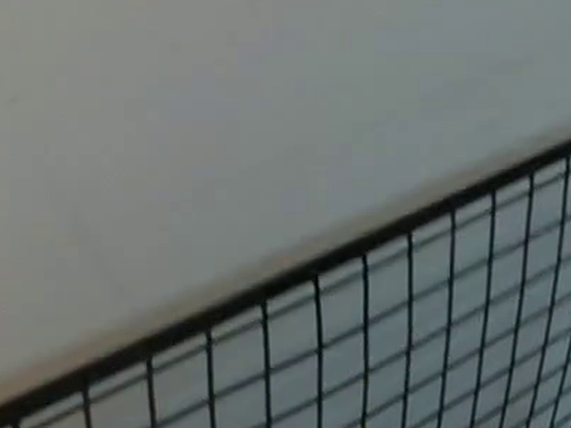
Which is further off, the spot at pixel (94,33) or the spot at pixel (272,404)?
spot at pixel (272,404)
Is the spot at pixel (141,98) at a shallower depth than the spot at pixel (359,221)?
Yes.
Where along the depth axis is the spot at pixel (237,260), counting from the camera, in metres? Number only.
0.329
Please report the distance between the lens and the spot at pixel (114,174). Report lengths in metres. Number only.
0.291
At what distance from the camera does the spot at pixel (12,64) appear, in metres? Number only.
0.260
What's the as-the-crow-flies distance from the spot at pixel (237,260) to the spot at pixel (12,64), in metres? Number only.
0.090
